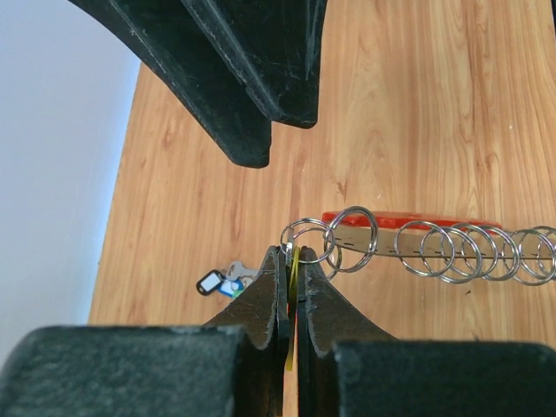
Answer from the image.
The point at (544, 292) closer than the point at (34, 73)?
Answer:
Yes.
Estimate how far from the lens the point at (440, 288) is. Round it.
Answer:
Roughly 32 centimeters.
How much distance separates the camera from the point at (316, 91)? Round it.
Answer:
Roughly 10 centimeters.
Tell me how far into the scene the point at (115, 173) sits, measured from the camera. Round it.
Answer:
Roughly 78 centimeters.
How far off is the point at (531, 289) from whoever took this picture? Round it.
Answer:
Roughly 28 centimeters.
what is distance of the point at (280, 298) to the camera
Round it.
Answer:
Roughly 10 centimeters.
If I drew a straight line from the point at (115, 173) to the point at (531, 289), how long would it be? Round it.
Answer:
Roughly 73 centimeters.
